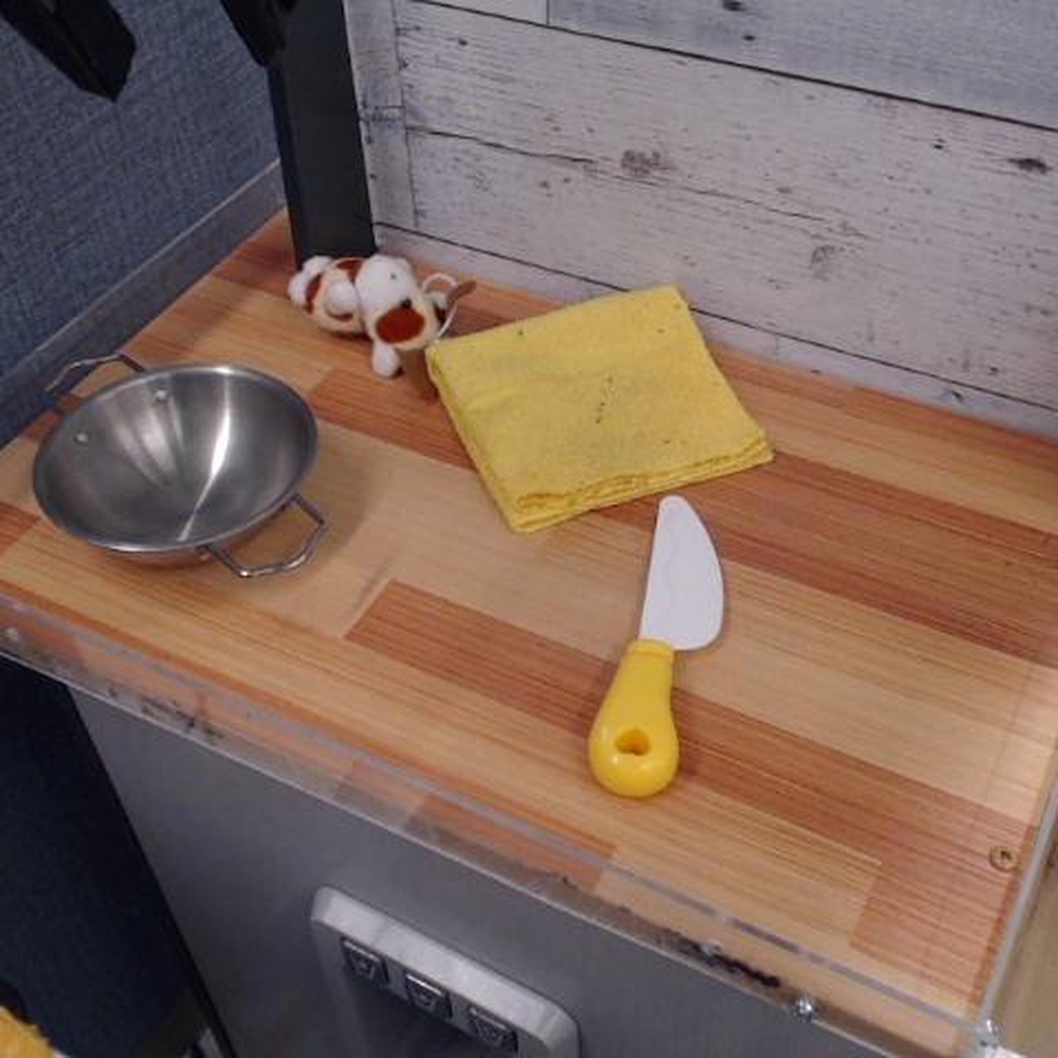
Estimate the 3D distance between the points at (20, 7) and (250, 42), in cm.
6.2
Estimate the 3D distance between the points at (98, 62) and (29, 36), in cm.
2.1
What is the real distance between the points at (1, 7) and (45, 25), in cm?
1.2
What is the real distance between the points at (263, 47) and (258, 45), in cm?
0.1
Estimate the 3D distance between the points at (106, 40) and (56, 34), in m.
0.024
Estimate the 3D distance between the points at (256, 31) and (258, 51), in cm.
0.8
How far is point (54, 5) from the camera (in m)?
0.375
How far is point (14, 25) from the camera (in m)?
0.375
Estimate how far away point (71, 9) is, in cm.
38.3
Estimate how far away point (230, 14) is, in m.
0.368
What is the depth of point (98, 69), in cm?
39.3
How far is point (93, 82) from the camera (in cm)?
39.4
